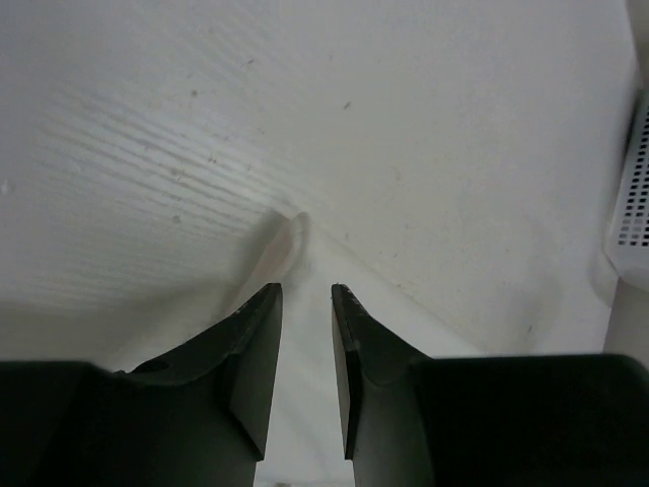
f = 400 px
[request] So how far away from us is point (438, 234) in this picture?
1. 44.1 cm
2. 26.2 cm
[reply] 2
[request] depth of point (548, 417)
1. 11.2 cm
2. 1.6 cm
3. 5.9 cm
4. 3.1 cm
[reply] 4
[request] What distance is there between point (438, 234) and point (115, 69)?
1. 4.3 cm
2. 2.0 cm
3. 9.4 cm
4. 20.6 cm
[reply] 4
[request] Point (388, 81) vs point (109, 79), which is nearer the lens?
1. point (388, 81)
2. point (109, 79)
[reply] 2
